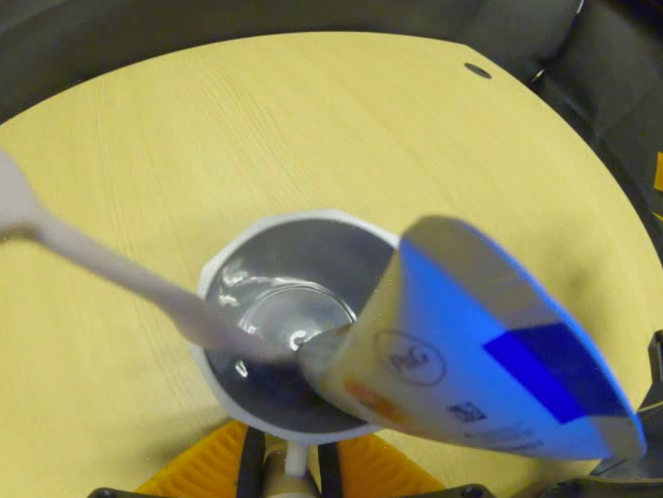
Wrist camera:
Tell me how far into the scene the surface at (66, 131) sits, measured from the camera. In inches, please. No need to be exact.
About 10 in.
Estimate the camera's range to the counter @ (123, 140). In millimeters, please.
About 246 mm.
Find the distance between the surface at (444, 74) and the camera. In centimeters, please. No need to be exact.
About 41 cm.
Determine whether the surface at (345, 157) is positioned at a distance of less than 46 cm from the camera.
Yep.
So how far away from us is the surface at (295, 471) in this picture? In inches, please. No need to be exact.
About 3 in.
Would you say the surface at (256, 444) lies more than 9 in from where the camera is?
Nope.
